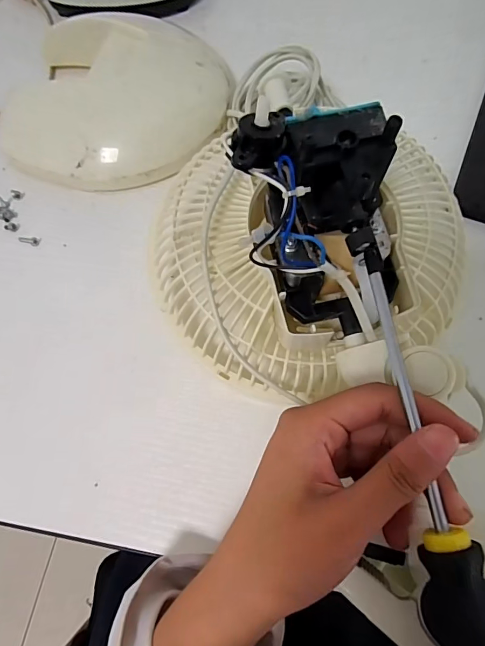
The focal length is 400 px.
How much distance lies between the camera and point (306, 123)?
18.0 centimetres

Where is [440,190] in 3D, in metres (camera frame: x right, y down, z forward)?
(0.125, -0.083, 0.250)

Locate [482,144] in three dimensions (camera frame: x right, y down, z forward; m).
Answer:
(0.202, -0.149, 0.336)

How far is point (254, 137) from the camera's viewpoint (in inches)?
6.66

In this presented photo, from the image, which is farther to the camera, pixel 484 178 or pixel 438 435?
pixel 484 178

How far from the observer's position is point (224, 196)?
248 millimetres

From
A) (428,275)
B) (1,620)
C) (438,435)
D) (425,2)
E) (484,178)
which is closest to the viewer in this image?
(438,435)

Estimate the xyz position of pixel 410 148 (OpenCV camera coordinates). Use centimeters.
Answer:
(10.8, -11.1, 25.6)

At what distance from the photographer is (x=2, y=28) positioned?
0.430m

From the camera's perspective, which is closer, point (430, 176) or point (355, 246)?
point (355, 246)

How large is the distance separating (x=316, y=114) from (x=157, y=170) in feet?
0.618

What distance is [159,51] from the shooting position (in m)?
0.333

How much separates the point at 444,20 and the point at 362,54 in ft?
0.325

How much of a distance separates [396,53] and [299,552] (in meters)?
0.446

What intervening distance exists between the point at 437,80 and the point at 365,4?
0.443ft

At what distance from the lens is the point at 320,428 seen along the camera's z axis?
6.39 inches

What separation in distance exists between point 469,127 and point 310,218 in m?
0.257

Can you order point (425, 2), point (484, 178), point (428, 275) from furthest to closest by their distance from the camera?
point (425, 2)
point (484, 178)
point (428, 275)

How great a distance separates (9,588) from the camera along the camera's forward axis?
1382 mm

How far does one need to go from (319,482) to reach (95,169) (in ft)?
0.958

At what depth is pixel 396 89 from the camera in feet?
1.224

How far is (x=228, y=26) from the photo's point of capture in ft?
1.396

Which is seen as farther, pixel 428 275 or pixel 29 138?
pixel 29 138
